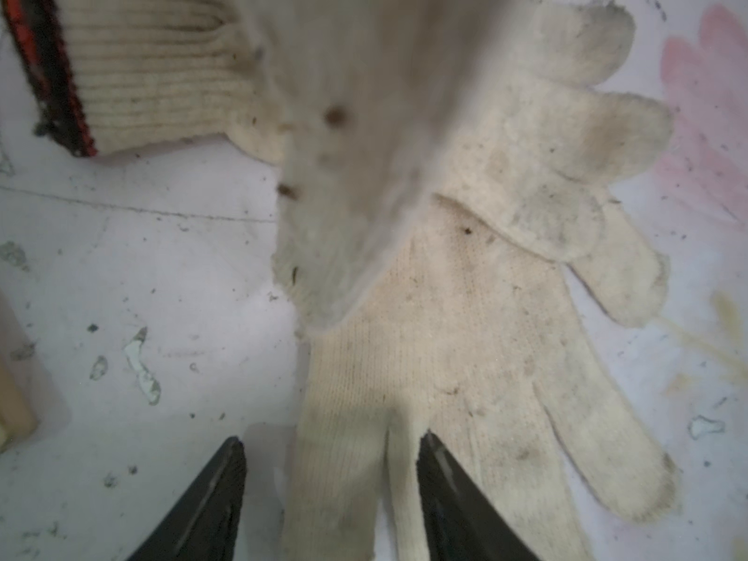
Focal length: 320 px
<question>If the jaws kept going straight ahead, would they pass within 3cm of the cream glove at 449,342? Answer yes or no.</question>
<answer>No.</answer>
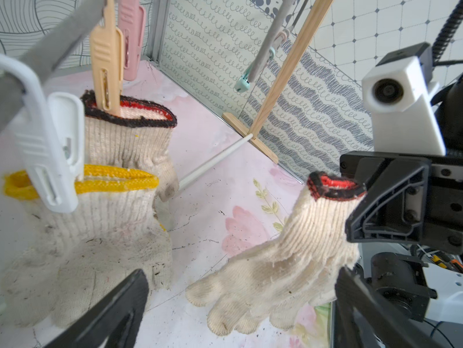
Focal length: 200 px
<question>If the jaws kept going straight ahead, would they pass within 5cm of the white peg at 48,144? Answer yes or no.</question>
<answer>No.</answer>
